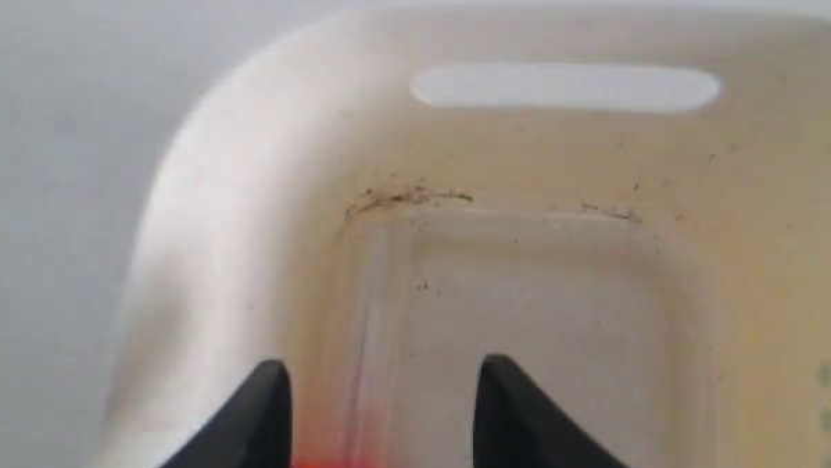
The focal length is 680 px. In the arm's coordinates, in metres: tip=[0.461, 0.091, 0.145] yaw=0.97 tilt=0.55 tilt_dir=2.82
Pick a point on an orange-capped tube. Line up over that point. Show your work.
Orange-capped tube: at (357, 400)
Where the gripper would land: (437, 375)
Error right in the picture: about -0.031 m
Error up in the picture: about -0.010 m
Picture right, in the arm's axes = (cos(yaw), sin(yaw)) = (cos(0.97), sin(0.97)) = (0.565, 0.825)
Picture up, in the arm's axes = (-sin(yaw), cos(yaw)) = (-0.825, 0.565)
Move = error right * picture right + error up * picture up = -0.031 * (0.565, 0.825) + (-0.010) * (-0.825, 0.565) = (-0.009, -0.031) m
Goal = tip + move = (0.461, 0.091) + (-0.009, -0.031) = (0.452, 0.060) m
Distance to move = sqrt((-0.009)^2 + (-0.031)^2) = 0.032 m
Lined up before the move (within 0.02 m)? 0.032 >= 0.02, so no
